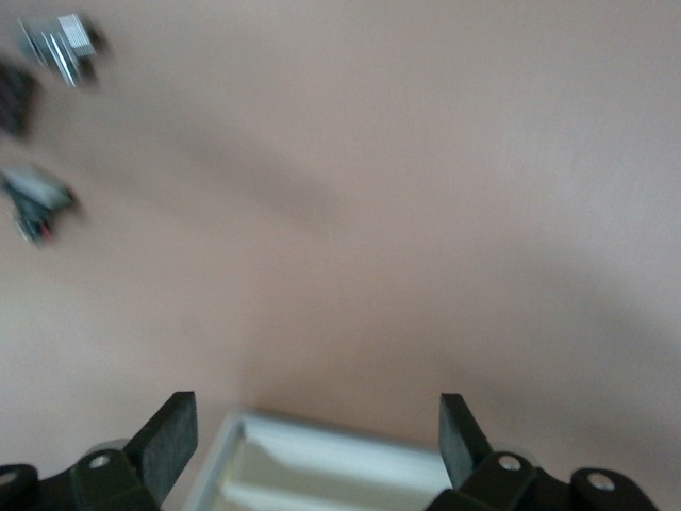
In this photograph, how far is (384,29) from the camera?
0.991 feet

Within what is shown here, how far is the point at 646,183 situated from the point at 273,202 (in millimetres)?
299

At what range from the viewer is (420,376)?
15.86 inches

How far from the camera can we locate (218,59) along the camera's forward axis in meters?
0.32

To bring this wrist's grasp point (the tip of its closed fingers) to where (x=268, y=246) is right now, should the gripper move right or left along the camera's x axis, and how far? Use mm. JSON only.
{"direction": "left", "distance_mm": 57}

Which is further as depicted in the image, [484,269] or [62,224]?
[62,224]

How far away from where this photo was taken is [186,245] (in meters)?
0.38

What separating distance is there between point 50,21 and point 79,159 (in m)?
0.11

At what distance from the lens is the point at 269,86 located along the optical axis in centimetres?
32.5

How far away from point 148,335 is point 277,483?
0.20 m

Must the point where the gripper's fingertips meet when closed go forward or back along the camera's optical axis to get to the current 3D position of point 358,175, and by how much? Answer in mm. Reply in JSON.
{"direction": "forward", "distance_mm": 177}

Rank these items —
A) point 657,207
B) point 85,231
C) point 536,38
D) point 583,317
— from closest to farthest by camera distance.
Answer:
point 536,38, point 657,207, point 583,317, point 85,231

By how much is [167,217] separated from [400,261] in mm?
214

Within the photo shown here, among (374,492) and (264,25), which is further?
(374,492)

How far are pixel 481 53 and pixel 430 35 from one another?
0.04 m

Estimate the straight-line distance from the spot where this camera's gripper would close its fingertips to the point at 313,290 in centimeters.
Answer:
22.2

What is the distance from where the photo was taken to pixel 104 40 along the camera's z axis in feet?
1.07

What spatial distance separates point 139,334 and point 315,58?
12.53 inches

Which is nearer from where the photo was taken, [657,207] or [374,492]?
[657,207]

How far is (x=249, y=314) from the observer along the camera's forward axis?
400 mm

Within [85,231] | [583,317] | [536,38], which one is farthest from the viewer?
[85,231]

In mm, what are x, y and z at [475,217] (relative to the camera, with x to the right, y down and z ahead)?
(109, -35, 342)

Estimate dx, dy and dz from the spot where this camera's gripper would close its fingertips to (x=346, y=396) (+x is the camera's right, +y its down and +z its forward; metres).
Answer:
(0.013, 0.077, 0.256)

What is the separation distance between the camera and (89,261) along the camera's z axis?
0.40m

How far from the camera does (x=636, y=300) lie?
0.35 meters

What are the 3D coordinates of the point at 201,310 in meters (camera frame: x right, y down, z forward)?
(-0.140, 0.049, 0.405)

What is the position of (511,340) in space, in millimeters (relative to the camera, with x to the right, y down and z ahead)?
(154, 74, 378)
